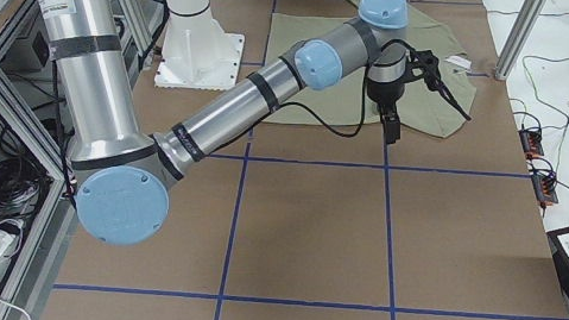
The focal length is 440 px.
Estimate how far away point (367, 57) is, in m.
0.702
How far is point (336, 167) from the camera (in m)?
1.232
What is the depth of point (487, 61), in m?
1.481
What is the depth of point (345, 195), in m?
1.180
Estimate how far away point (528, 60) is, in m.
1.651
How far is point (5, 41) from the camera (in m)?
1.625
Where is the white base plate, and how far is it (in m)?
(197, 54), 1.381 m
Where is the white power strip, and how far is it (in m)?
(0, 240), 1.842 m
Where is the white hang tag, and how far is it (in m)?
(454, 60), 1.492 m
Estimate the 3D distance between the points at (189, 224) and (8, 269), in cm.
117.0
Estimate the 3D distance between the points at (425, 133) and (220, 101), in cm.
73.3
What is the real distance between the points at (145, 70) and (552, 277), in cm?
132.9
